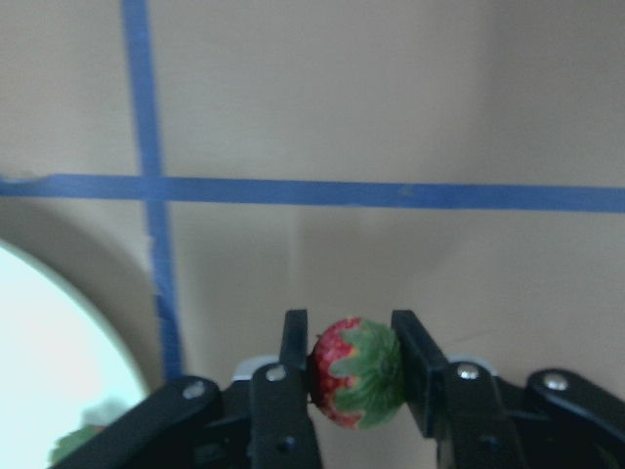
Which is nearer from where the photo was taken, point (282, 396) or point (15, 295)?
point (282, 396)

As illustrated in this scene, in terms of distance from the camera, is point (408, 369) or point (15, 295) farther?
point (15, 295)

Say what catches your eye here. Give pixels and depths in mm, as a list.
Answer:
- strawberry [357, 371]: 127 mm

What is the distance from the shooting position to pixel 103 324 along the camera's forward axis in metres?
0.18

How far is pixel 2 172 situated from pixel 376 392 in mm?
168

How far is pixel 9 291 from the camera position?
0.19 metres

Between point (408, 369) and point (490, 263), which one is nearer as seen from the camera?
point (408, 369)

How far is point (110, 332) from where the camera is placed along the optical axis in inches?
7.15

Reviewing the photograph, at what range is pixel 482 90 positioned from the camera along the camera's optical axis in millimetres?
166

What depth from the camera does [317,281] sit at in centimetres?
19.1

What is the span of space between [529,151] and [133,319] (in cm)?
17.6

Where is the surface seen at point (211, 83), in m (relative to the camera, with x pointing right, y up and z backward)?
(-0.041, 0.055, -0.170)

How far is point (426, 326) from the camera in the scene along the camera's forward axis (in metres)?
0.20

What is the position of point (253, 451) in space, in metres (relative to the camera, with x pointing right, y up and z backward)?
(-0.012, -0.038, -0.080)

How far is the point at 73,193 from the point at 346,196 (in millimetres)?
110

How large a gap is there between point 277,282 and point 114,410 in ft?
0.31

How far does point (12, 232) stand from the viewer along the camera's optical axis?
0.19 m

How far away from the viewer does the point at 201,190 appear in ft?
0.60
